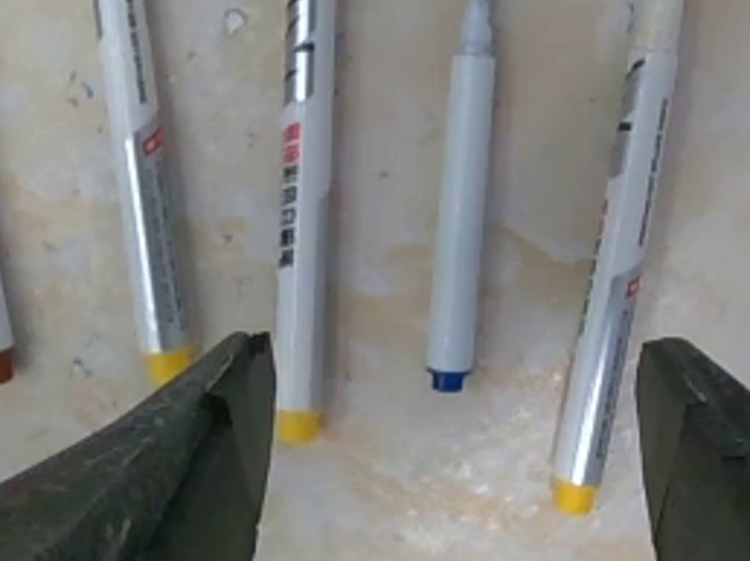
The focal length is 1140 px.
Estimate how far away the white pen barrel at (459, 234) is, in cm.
24.0
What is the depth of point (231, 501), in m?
0.12
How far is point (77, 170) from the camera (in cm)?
24.4
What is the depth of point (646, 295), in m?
0.25
